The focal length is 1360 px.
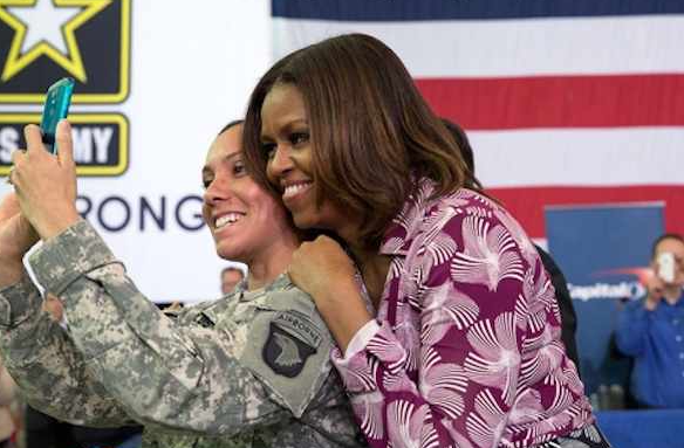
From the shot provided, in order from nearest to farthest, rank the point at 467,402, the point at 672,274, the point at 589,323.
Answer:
the point at 467,402
the point at 672,274
the point at 589,323

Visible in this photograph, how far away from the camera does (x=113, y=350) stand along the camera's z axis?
152cm

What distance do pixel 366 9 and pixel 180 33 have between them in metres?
1.31

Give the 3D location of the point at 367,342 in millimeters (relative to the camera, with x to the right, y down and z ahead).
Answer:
(30, 139, 1603)

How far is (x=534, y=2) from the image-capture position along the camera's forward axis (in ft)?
30.6

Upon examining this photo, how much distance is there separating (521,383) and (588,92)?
307 inches

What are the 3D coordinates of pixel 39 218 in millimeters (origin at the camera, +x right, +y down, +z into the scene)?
(-355, -7, 1589)

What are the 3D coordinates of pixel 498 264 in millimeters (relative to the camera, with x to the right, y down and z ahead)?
(182, 48, 1595)

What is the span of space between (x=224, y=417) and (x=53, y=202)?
1.06 ft

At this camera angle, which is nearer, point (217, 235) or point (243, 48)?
point (217, 235)

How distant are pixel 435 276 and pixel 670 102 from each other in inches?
310

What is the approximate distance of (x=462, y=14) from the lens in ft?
30.6

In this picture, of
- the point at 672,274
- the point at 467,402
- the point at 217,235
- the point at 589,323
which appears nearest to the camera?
the point at 467,402

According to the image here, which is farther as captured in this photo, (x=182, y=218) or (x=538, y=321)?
(x=182, y=218)

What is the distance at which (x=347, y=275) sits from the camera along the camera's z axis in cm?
169

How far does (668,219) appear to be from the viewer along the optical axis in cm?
903

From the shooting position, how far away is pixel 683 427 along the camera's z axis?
263 cm

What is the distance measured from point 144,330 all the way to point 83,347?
0.07 metres

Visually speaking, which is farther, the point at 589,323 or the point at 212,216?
the point at 589,323

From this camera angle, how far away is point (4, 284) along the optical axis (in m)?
1.77

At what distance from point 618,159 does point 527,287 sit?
7727 mm

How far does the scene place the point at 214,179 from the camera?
1840mm

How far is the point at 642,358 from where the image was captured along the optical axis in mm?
7557
